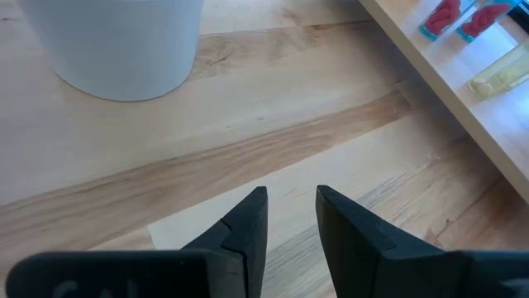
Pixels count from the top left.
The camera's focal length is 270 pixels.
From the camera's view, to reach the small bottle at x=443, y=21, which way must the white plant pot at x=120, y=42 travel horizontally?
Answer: Right
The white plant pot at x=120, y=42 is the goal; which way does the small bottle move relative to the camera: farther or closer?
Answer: Closer
